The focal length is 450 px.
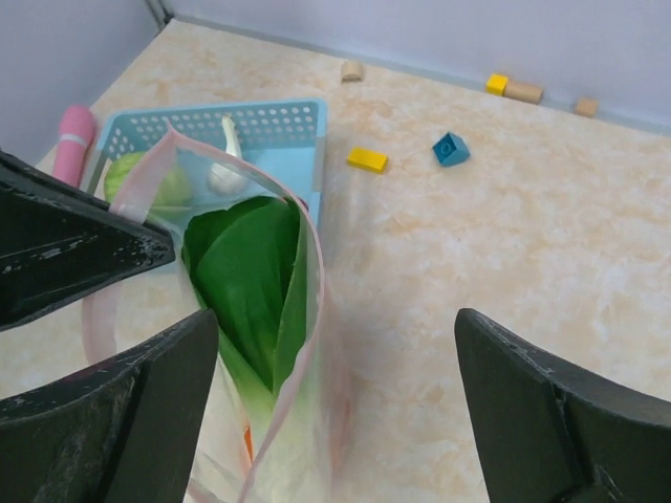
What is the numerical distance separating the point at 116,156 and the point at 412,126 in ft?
1.32

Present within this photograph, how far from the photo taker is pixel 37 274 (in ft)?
0.64

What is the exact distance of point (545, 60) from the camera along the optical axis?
599 mm

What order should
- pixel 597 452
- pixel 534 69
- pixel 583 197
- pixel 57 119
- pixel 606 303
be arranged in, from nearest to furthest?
pixel 597 452 → pixel 606 303 → pixel 583 197 → pixel 534 69 → pixel 57 119

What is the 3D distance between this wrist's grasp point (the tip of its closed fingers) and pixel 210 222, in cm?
11.5

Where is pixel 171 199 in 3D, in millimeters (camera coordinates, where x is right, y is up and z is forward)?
(-84, 27, 236)

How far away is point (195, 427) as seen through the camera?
124 mm

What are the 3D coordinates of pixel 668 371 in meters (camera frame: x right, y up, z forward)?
(0.333, -0.120, 0.438)

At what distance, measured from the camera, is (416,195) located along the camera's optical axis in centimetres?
58.0

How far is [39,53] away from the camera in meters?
0.72

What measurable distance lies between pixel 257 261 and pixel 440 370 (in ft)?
1.00

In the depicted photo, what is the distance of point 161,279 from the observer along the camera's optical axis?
0.58m

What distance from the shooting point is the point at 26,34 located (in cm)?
69.0

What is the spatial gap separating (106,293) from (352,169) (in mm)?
438

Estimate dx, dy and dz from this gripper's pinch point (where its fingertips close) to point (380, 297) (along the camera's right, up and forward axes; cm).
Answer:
(5.1, -3.1, 37.3)

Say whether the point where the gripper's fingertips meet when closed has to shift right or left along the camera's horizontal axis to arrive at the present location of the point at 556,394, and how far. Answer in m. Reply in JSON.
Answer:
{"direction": "right", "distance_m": 0.040}

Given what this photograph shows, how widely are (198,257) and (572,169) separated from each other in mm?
509

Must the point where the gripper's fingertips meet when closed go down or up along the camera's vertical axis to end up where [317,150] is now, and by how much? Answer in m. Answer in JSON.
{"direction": "up", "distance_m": 0.139}

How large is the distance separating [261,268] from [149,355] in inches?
5.39

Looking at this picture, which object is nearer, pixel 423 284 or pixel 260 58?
pixel 423 284

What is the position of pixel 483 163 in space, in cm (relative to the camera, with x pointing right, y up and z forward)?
(19.4, 11.4, 58.8)

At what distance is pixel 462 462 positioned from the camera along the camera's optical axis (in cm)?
42.9

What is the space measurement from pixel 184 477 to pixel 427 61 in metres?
0.70

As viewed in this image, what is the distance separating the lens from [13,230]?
182mm

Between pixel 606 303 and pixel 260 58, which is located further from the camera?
pixel 260 58

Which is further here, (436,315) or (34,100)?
(34,100)

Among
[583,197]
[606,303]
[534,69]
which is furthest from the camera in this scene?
[534,69]
